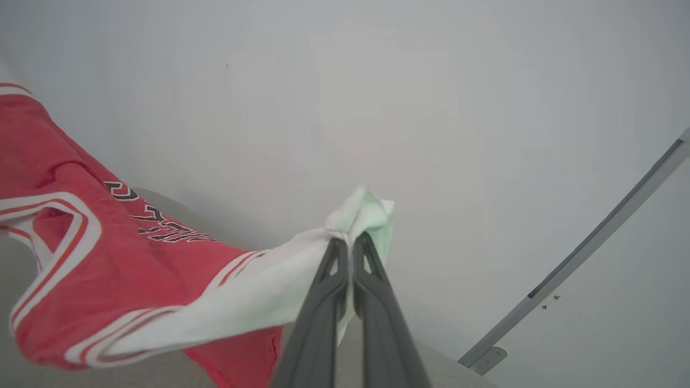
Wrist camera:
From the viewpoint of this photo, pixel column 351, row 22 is 456 millimeters away.
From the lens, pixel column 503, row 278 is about 570 millimeters away.
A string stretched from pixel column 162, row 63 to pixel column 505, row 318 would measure 992 millimeters.
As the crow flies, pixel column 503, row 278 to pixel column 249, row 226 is 644 millimeters.
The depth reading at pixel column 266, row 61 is 528 millimeters.
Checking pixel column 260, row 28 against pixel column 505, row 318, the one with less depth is pixel column 260, row 28.
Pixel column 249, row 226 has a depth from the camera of 757 millimeters.
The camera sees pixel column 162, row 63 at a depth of 609 millimeters.
